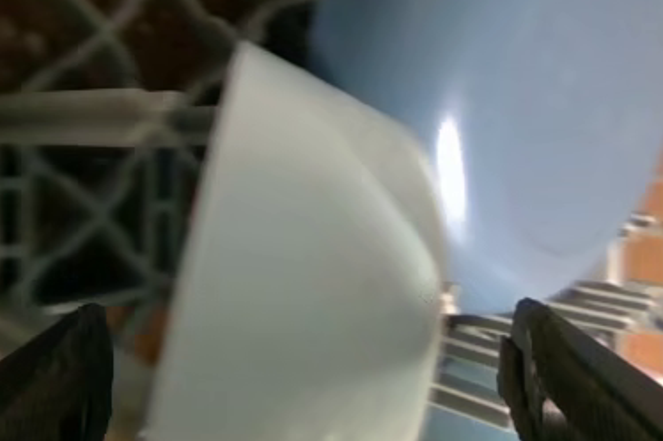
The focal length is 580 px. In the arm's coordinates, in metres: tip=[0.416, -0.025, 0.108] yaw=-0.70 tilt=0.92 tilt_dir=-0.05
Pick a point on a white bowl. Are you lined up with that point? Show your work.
White bowl: at (305, 266)
Spot straight below the gripper: (298, 351)
Offset right in the picture ≈ -0.002 m
Offset up in the picture ≈ 0.014 m
Picture right, in the arm's axes = (cos(yaw), sin(yaw)) = (cos(-0.70), sin(-0.70)) = (0.765, -0.644)
Picture up, in the arm's axes = (-sin(yaw), cos(yaw)) = (0.644, 0.765)
Move = offset right · picture right + offset up · picture up = -0.002 · (0.765, -0.644) + 0.014 · (0.644, 0.765) = (0.007, 0.012) m
New position = tip + move = (0.416, -0.025) + (0.007, 0.012) = (0.423, -0.013) m
Length of the move = √(0.007² + 0.012²) = 0.014 m
Lined up (within 0.02 m)? 0.014 < 0.02, so yes
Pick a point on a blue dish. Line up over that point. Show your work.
Blue dish: at (500, 55)
Spot straight below the gripper: (298, 351)
Offset right in the picture ≈ 0.102 m
Offset up in the picture ≈ 0.067 m
Picture right, in the arm's axes = (cos(yaw), sin(yaw)) = (cos(-0.70), sin(-0.70)) = (0.765, -0.644)
Picture up, in the arm's axes = (-sin(yaw), cos(yaw)) = (0.644, 0.765)
Move = offset right · picture right + offset up · picture up = 0.102 · (0.765, -0.644) + 0.067 · (0.644, 0.765) = (0.121, -0.014) m
New position = tip + move = (0.416, -0.025) + (0.121, -0.014) = (0.537, -0.039) m
Length of the move = √(0.121² + (-0.014)²) = 0.122 m
Lined up before moving (within 0.02 m)? 0.122 ≥ 0.02, so no
